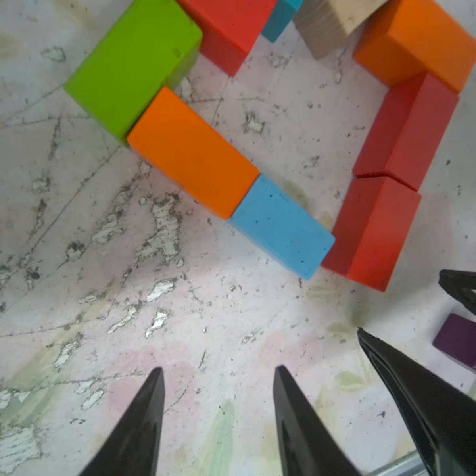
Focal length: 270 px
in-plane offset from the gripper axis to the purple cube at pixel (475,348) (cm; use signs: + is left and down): [-18.2, 6.7]
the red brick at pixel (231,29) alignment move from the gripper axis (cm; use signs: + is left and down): [-0.5, -11.1]
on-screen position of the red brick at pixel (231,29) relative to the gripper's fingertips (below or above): above
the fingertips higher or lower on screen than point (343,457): higher
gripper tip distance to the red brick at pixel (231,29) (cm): 14.1
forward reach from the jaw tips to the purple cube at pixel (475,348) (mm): 72
